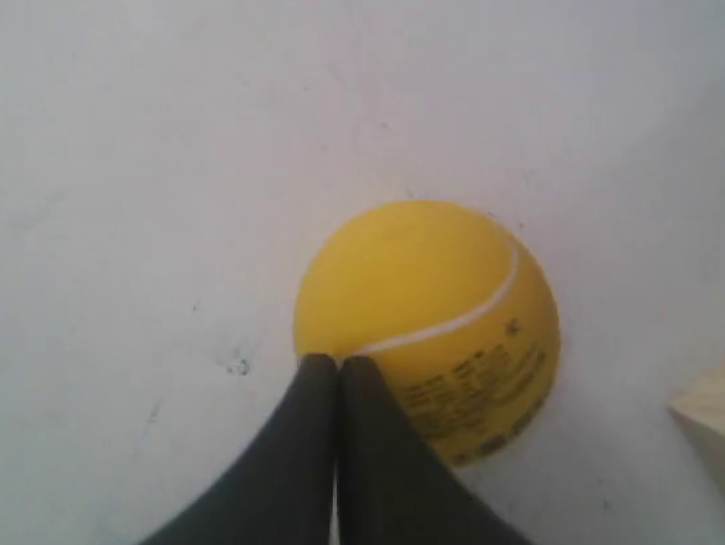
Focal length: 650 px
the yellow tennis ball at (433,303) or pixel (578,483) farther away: Pixel (578,483).
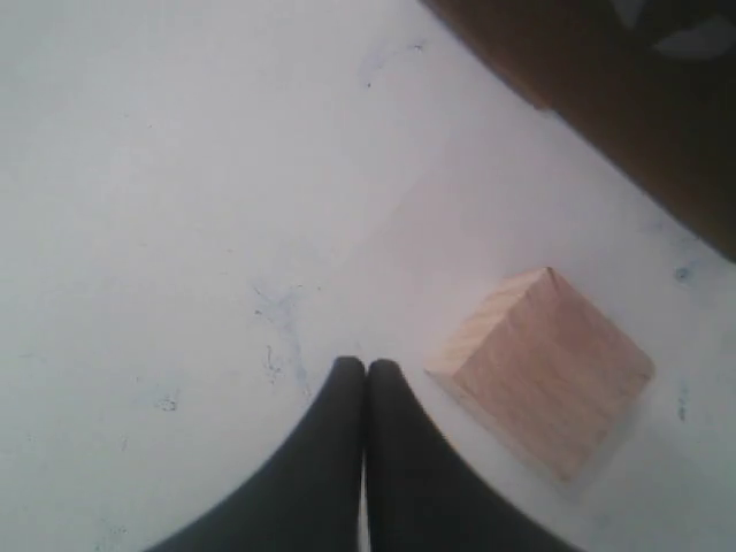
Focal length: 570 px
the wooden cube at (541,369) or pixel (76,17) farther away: Pixel (76,17).
